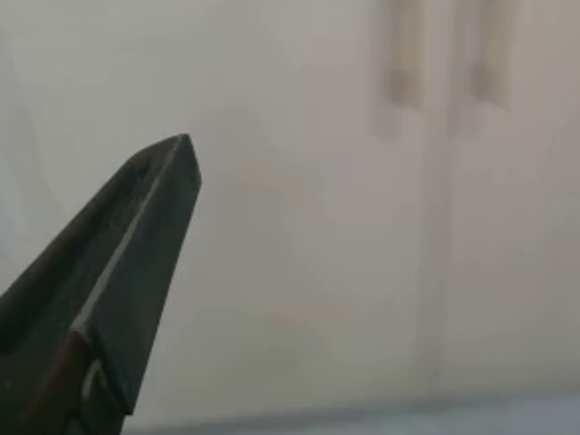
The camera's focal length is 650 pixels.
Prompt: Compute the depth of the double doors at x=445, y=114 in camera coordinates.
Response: 23 in.

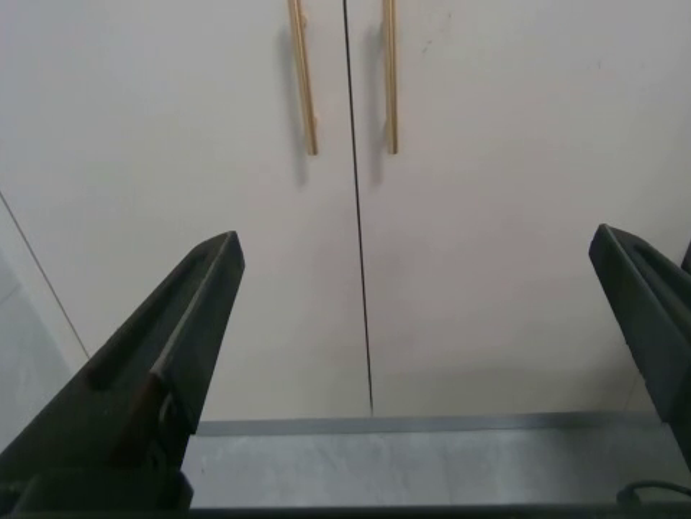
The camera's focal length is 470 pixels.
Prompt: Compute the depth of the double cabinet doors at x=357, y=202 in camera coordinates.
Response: 20 in.

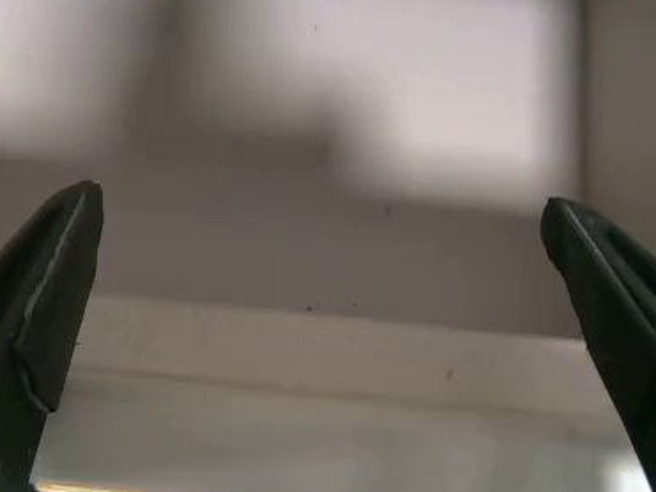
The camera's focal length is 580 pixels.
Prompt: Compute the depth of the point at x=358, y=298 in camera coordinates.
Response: 11 in.

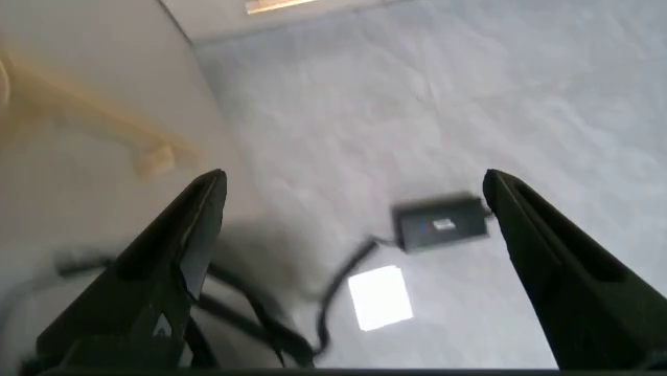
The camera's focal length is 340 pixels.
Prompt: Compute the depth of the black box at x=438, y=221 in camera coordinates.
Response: 31 in.

